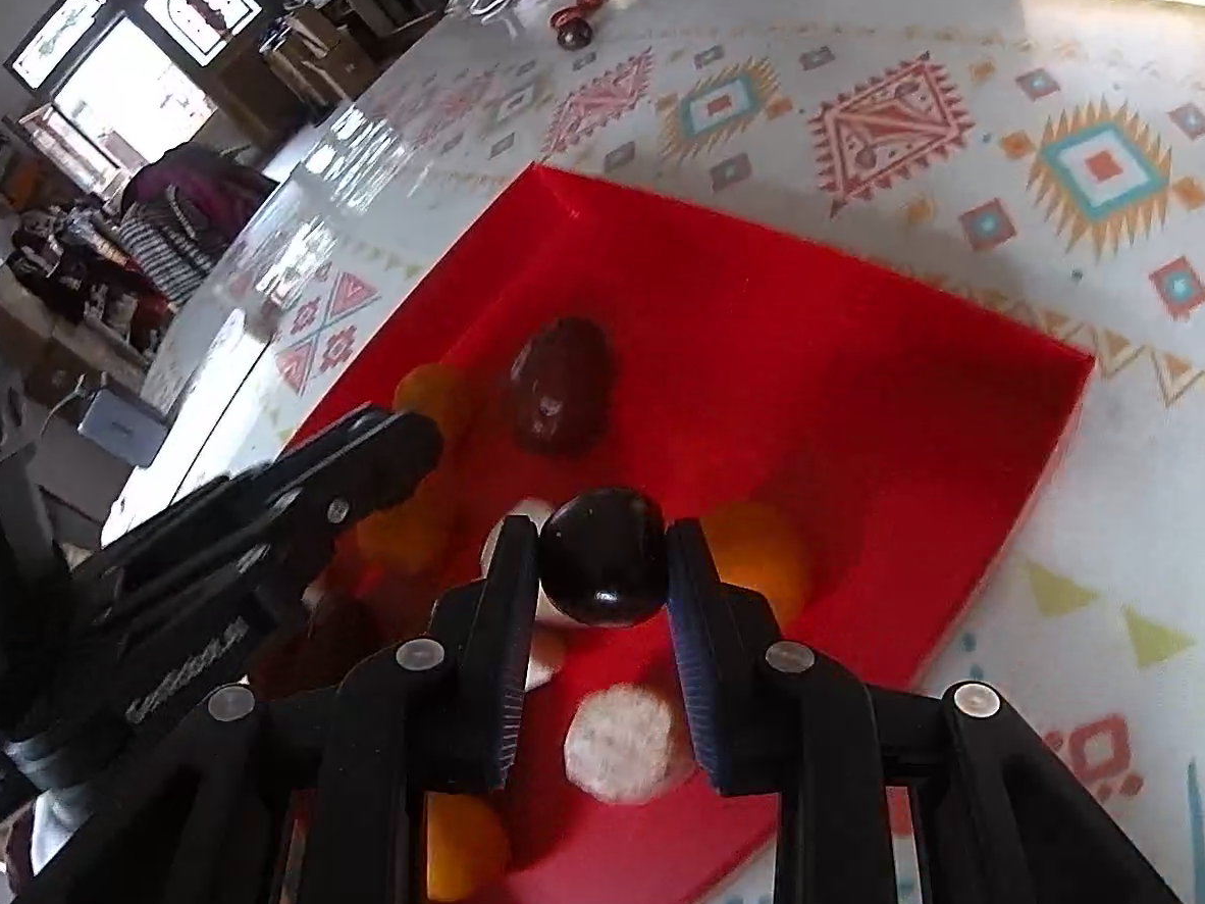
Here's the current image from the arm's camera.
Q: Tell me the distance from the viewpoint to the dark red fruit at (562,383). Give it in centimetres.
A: approx. 19.8 cm
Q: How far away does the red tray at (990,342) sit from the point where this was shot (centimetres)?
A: approx. 12.9 cm
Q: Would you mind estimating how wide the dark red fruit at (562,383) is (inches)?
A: approx. 1.4 in
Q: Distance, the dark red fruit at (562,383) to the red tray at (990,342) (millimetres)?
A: approx. 126 mm
